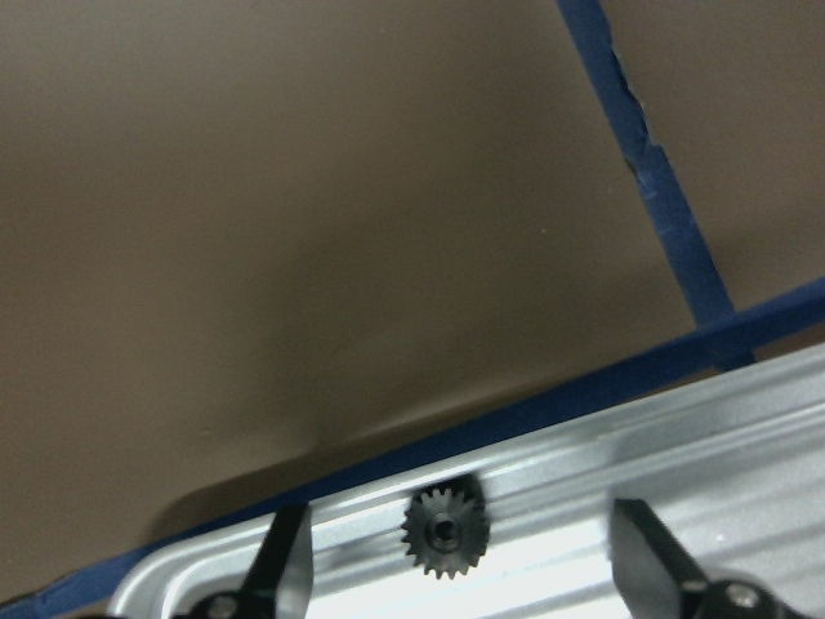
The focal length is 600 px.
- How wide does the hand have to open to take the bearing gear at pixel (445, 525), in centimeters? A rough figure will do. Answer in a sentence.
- Measured across, the bearing gear at pixel (445, 525) comes to 2 cm.
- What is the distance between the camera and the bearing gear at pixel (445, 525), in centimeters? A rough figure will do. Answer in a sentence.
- The distance between the lens and the bearing gear at pixel (445, 525) is 15 cm.
